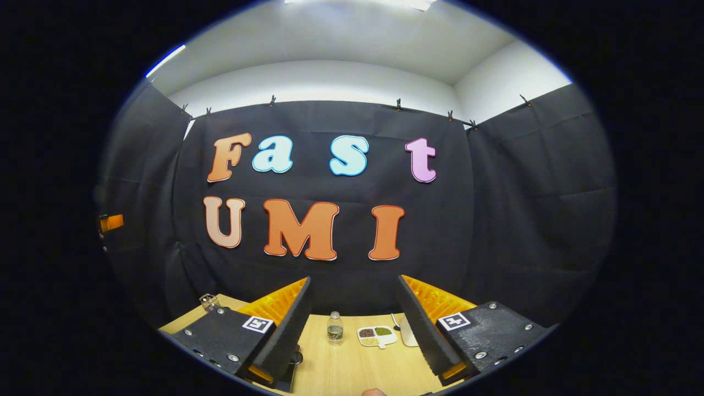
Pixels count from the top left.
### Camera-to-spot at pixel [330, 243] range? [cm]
80.3 cm

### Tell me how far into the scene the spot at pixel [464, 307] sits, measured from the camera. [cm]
7.1 cm

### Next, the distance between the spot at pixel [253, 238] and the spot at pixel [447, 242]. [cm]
103.1 cm

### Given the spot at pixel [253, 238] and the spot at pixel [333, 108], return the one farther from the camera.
The spot at pixel [333, 108]

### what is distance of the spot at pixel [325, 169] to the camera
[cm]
84.7 cm

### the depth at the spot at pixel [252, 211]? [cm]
78.5 cm

